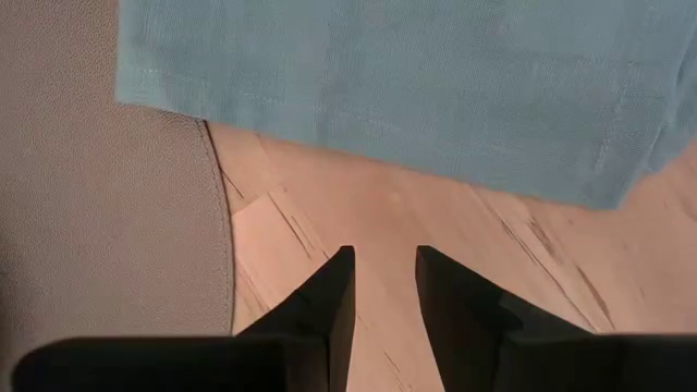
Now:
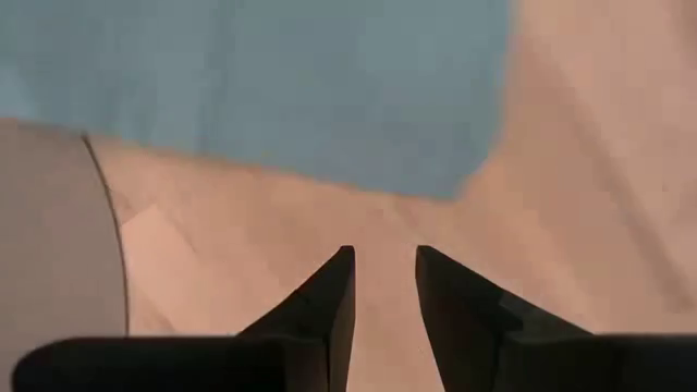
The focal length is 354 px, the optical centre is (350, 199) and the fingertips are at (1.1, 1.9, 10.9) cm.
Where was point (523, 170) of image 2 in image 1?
out of view
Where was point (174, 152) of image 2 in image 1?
[291, 143]
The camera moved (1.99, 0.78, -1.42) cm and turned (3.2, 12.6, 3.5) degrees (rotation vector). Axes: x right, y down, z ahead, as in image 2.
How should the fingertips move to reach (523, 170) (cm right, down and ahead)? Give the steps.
Same point in image 1: out of view, so can't triangulate
Estimated depth ≈ 17.0 cm
Right of the camera = (x - centre x) · depth / focal length = (523 - 350) · 17.0 / 354 = 8.3 cm
Down from the camera = (y - centre y) · depth / focal length = (170 - 199) · 17.0 / 354 = -1.4 cm
Offset = (right, down, depth) - fingertips = (8.3, -1.4, 17.0) - (1.1, 1.9, 10.9) = (7.2, -3.3, 6.1) cm
Between the fingers? no
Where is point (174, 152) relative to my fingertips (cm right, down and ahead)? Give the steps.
Same point in image 1: (291, 143)
Lens distortion: small
Corrected for the turn = (291, 143) rotated by (-3.2, -12.6, -3.5) degrees = (204, 167)
Disparity in x = 204 - 174 = 30 px
Pixels from centre = 204 - 350 = -146 px
Depth = (focal length · move right - pixels from centre · move ahead) / disparity = (354 · 1.99 - (-146) · (-1.42)) / 30 = (704.46 - 207.32) / 30 = 497.14 / 30 = 16.6 cm
Right of the camera = (x - centre x) · depth / focal length = (174 - 350) · 16.6 / 354 = -8.3 cm
Down from the camera = (y - centre y) · depth / focal length = (152 - 199) · 16.6 / 354 = -2.2 cm
Offset = (right, down, depth) - fingertips = (-8.3, -2.2, 16.6) - (1.1, 1.9, 10.9) = (-9.4, -4.1, 5.7) cm
Between the fingers? no
